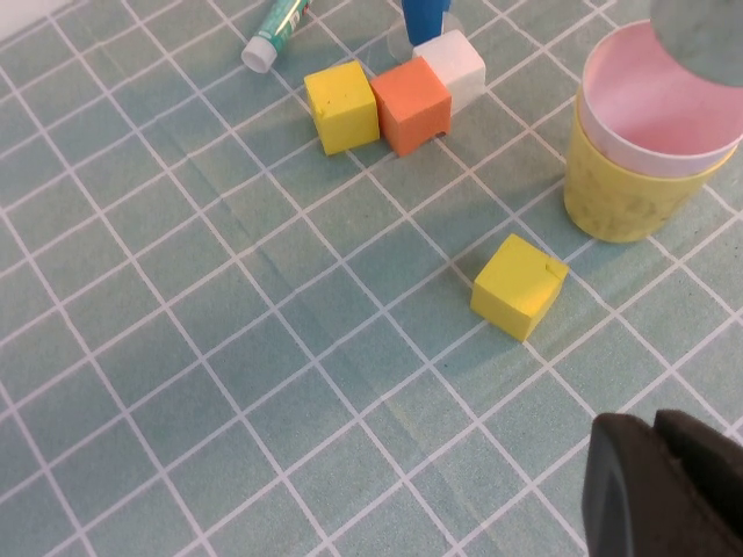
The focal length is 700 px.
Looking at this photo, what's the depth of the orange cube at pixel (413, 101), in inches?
approx. 16.0 inches
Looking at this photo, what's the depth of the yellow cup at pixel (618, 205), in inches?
approx. 13.5 inches
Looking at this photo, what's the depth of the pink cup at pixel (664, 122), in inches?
approx. 13.1 inches
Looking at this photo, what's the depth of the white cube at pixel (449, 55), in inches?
approx. 16.9 inches
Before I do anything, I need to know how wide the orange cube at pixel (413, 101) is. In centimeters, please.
approx. 4.3 centimeters
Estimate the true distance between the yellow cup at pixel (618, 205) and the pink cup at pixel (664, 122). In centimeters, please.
approx. 4.3 centimeters
